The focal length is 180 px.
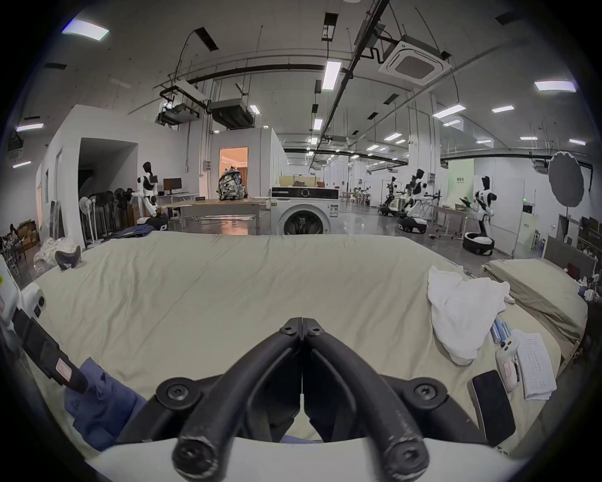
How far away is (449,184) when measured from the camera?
12.407ft

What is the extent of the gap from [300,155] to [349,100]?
352.2cm

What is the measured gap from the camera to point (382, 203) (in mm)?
6861

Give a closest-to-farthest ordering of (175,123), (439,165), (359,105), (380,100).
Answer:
1. (175,123)
2. (439,165)
3. (380,100)
4. (359,105)

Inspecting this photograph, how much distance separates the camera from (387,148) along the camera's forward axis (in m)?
6.98

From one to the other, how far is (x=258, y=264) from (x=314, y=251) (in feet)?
0.83

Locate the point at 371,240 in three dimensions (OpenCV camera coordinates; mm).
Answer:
(389, -3, 932)

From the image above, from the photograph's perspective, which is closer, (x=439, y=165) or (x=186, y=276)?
(x=186, y=276)

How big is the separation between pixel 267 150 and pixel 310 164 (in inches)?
89.96

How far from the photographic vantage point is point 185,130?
469.9 centimetres

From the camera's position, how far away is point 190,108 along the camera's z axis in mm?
3888

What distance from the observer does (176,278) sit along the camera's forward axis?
474mm

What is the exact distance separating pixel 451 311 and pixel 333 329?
29.7 centimetres

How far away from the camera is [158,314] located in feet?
1.03

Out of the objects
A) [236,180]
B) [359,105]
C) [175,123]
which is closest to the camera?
[236,180]

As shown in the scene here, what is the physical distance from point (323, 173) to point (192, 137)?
551.7cm

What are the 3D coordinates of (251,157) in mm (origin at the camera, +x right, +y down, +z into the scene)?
(-1803, -3033, 5888)

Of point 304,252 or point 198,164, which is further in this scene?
point 198,164

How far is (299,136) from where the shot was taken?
7.54 meters

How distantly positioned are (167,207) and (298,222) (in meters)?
1.16

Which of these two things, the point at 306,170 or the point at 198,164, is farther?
the point at 306,170

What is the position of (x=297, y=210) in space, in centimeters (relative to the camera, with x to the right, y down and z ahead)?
(-3.2, -26.5, 150.9)

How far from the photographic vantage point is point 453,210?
10.662 ft
